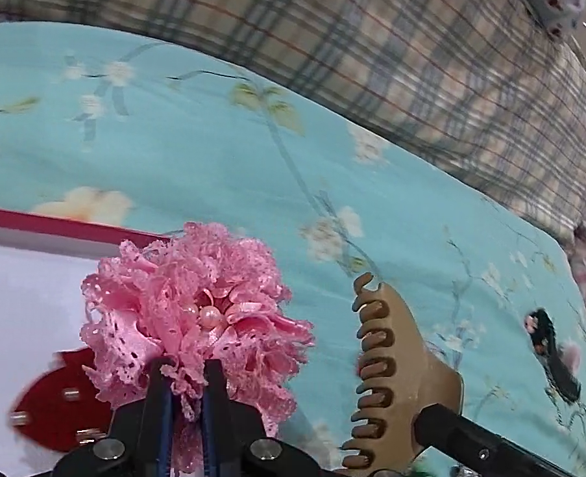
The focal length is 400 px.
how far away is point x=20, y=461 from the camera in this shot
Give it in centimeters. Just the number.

14.0

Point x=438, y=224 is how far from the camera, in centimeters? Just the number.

45.3

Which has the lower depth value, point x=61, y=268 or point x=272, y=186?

point x=61, y=268

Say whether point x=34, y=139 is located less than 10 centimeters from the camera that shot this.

No

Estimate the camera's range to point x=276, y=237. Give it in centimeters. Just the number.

32.1

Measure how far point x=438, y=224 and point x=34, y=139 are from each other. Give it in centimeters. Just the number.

41.8

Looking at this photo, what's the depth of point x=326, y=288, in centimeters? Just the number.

33.4

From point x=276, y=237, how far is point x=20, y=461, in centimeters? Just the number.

24.1

